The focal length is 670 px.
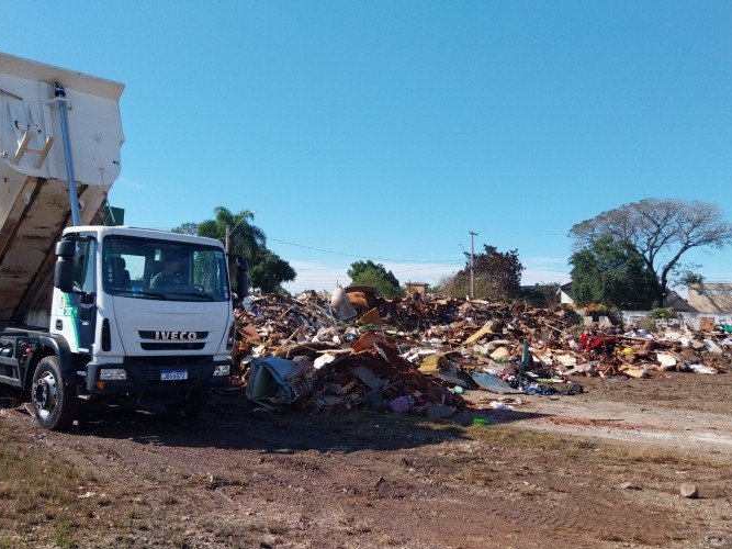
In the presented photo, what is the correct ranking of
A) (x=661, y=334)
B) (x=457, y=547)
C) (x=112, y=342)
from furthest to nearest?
(x=661, y=334), (x=112, y=342), (x=457, y=547)

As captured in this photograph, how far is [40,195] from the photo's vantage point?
9.82m

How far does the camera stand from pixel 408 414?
39.4 ft

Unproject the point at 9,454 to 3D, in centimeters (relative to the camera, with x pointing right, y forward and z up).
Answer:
(-397, 730, -200)

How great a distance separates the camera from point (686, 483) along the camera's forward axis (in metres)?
7.44

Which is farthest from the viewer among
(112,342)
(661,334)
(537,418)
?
(661,334)

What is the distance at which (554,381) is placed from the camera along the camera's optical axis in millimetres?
17646

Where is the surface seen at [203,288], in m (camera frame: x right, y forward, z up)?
(-2.27, 9.24, -0.19)

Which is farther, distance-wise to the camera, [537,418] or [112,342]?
[537,418]

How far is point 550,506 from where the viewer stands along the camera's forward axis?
6509 mm

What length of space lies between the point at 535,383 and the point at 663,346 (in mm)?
8637

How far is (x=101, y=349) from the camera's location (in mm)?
8259

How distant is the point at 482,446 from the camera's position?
9262 millimetres

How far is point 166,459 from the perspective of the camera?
776 centimetres

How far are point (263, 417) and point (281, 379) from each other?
3.22 ft

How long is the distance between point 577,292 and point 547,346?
41024 mm

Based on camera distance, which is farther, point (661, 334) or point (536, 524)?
point (661, 334)

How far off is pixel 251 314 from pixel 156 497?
14.9m

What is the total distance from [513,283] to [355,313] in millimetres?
29236

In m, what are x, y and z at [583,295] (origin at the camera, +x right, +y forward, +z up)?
(19.81, 61.61, -1.96)

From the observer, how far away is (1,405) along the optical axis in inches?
432

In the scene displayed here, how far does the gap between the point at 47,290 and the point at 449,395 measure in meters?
7.55

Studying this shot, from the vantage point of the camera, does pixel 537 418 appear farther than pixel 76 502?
Yes
